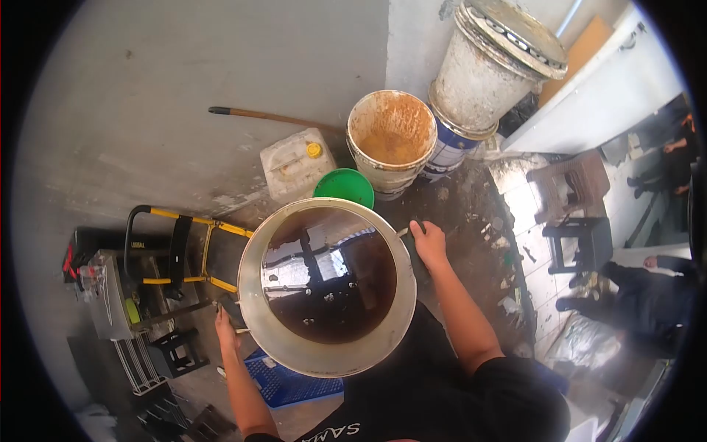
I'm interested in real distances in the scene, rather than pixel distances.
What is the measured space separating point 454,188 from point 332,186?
94.2 centimetres

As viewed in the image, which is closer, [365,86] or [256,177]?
[365,86]

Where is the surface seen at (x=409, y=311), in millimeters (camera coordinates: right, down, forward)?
(120, 230, 502)

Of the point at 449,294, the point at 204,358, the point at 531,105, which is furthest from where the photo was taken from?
the point at 204,358

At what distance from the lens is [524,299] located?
1.190 meters

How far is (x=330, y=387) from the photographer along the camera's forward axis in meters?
1.062

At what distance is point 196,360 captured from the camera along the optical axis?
3.702 ft

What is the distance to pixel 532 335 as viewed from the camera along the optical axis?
110.2 cm

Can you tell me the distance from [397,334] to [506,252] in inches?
48.57

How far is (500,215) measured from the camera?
1.318 m

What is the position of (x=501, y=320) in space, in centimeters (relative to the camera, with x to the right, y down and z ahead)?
(98.8, 73.4, 123.2)

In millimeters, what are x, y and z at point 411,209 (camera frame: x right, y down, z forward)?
(325, -36, 1409)

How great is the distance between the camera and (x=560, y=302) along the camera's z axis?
108.9 centimetres

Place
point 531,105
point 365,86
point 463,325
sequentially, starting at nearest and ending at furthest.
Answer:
point 463,325 < point 365,86 < point 531,105

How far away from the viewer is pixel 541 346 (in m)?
1.035

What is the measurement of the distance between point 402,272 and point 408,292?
56 millimetres

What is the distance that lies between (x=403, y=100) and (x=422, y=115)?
87 mm

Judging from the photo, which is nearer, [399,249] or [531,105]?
[399,249]

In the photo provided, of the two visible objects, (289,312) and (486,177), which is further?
(486,177)

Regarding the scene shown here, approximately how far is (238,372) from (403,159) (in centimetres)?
99.7

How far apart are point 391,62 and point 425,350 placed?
904mm

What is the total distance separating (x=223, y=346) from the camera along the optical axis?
1.405 ft

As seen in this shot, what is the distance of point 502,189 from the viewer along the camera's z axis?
4.180 ft
